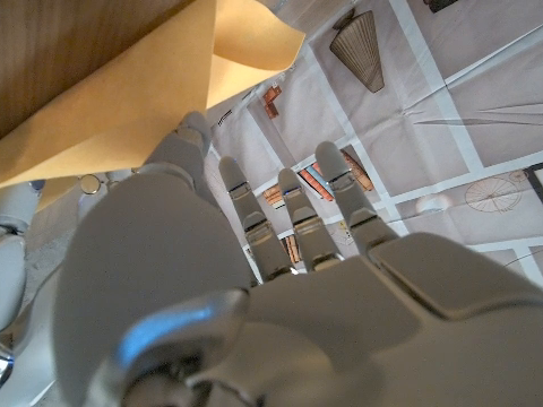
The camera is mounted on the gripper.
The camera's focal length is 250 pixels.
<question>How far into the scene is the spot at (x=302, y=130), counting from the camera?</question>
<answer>approximately 60.9 cm</answer>
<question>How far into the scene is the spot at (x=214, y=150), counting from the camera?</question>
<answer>approximately 77.3 cm</answer>
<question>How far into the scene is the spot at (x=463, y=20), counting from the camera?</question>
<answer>approximately 41.9 cm</answer>
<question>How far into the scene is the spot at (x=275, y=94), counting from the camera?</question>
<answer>approximately 59.5 cm</answer>
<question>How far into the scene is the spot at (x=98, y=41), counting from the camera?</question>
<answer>approximately 13.1 cm</answer>
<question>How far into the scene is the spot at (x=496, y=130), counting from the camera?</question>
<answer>approximately 46.1 cm</answer>
